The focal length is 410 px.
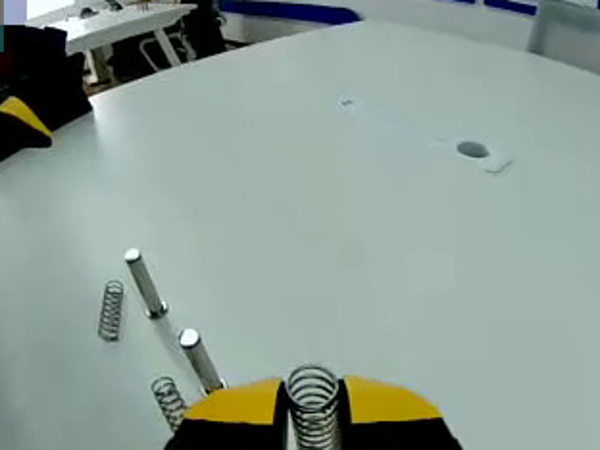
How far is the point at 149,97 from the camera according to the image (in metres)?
0.700

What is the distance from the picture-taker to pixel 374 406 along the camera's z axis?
88mm

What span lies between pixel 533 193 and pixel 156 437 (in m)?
0.397

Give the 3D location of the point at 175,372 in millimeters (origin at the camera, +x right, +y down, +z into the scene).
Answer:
(-82, 99, 250)

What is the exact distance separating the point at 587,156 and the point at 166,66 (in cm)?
242.8

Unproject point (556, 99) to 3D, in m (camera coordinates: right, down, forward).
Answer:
(0.446, -0.211, 0.578)

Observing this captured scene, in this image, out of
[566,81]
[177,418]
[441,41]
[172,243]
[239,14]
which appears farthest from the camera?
[239,14]

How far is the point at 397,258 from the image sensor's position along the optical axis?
319mm

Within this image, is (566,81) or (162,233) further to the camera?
(566,81)

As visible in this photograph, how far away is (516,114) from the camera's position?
0.528m

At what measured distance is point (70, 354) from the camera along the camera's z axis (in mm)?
259

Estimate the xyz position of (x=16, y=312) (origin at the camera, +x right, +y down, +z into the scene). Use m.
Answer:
(-0.251, 0.083, 0.291)

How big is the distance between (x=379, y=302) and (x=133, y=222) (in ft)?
0.831

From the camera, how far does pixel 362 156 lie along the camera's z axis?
454 mm

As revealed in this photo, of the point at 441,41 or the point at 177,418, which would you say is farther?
the point at 441,41

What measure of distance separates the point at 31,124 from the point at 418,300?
28.7 cm

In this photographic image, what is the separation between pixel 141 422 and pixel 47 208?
0.324 m

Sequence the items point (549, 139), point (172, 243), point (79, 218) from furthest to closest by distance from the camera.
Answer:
1. point (549, 139)
2. point (79, 218)
3. point (172, 243)

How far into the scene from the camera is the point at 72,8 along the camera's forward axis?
139.78 inches

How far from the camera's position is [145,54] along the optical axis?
2221 millimetres

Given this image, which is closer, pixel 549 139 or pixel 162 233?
pixel 162 233

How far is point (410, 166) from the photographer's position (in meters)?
0.428

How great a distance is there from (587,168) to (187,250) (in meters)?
0.456
